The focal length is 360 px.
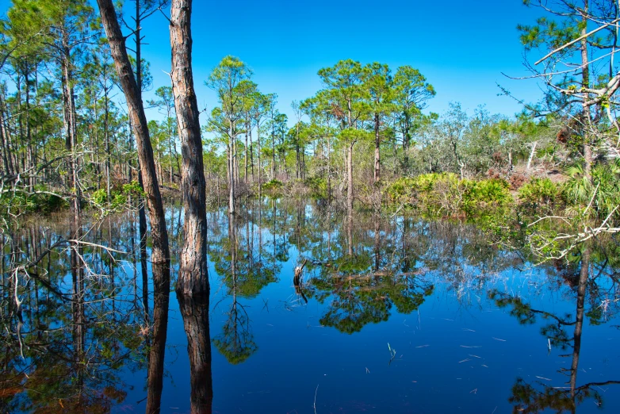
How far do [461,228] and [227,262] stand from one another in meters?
7.69

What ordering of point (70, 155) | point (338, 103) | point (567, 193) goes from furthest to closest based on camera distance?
point (338, 103) > point (567, 193) > point (70, 155)

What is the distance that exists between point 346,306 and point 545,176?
16243 mm

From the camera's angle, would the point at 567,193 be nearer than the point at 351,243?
No

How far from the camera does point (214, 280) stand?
6.99 meters

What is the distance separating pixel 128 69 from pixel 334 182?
18.9 meters

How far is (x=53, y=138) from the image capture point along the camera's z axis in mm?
22047

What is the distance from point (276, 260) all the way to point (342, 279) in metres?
2.39

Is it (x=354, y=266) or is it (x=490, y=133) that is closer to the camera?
(x=354, y=266)

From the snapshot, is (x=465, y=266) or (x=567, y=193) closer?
(x=465, y=266)

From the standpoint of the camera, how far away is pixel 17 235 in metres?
10.8

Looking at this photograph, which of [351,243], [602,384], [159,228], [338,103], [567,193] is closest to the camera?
[602,384]

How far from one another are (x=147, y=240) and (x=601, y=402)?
10.4 metres

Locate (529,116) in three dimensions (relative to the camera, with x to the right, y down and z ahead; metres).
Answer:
(5.34, -2.21, 8.74)

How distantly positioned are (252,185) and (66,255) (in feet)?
70.9

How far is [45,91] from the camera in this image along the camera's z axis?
15797mm

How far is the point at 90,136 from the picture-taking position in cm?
2284

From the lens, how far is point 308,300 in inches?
229

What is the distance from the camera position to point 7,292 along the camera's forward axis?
5.94 metres

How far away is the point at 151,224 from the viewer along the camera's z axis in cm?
670

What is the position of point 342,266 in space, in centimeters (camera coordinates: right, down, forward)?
(70, 125, 762)

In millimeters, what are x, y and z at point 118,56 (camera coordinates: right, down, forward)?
(-3238, -2541, 6066)

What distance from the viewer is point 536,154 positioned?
22.5 meters
